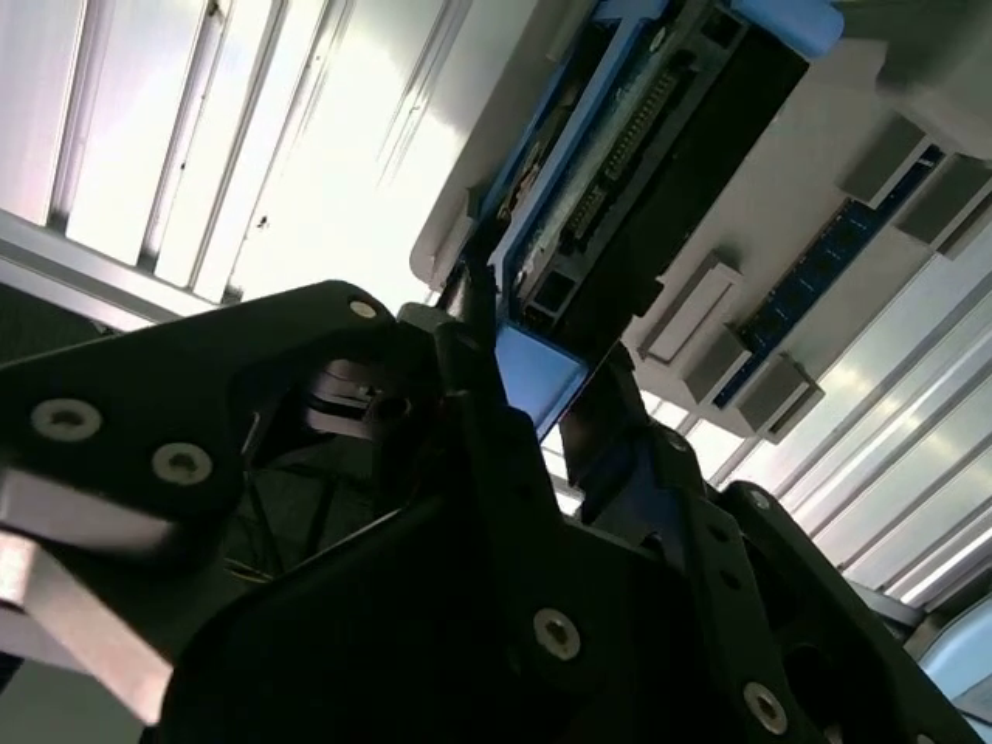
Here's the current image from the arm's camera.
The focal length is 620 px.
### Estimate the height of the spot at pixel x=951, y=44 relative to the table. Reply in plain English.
The spot at pixel x=951, y=44 is 14.6cm above the table.

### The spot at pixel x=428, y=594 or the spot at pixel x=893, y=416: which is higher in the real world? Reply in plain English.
The one that's higher is the spot at pixel x=428, y=594.

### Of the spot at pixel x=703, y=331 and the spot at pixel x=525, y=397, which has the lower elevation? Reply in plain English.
The one that's lower is the spot at pixel x=703, y=331.

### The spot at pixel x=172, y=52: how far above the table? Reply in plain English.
Relative to the table, the height of the spot at pixel x=172, y=52 is 0.0cm.

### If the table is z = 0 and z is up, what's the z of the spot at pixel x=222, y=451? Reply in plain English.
Relative to the table, the height of the spot at pixel x=222, y=451 is 21.9cm.

